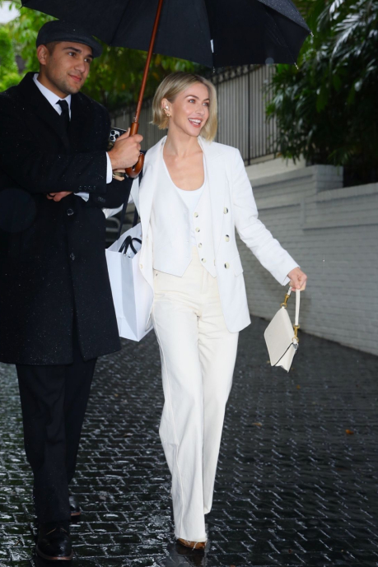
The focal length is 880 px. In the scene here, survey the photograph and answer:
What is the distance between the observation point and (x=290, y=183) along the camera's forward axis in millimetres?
13916

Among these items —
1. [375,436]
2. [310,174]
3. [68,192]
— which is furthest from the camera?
[310,174]

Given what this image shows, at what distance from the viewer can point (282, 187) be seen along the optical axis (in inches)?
559

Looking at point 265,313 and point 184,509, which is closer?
point 184,509

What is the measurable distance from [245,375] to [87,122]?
5.60 meters

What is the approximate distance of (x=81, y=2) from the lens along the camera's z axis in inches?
178

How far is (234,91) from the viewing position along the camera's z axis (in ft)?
56.1

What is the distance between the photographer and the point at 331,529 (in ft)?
14.8

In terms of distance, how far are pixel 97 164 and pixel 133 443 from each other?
9.65ft

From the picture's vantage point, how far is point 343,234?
1205 centimetres

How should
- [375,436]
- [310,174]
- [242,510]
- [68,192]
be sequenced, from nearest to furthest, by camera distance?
1. [68,192]
2. [242,510]
3. [375,436]
4. [310,174]

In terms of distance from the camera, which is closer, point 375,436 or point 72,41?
point 72,41

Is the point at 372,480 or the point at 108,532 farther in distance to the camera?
the point at 372,480

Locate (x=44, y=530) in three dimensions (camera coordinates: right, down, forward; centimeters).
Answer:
(-66, 112, 401)

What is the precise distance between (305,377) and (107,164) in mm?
5987

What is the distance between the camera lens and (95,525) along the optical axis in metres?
4.47

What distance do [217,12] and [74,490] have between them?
9.11 ft

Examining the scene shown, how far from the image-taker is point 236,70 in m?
16.8

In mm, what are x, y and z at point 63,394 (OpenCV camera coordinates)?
(-597, 530, 4206)

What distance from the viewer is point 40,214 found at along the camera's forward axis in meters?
4.08

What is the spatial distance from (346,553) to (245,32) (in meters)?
2.67

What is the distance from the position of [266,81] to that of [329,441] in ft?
33.7

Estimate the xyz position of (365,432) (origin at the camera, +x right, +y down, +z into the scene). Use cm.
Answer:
(138, 117, 691)
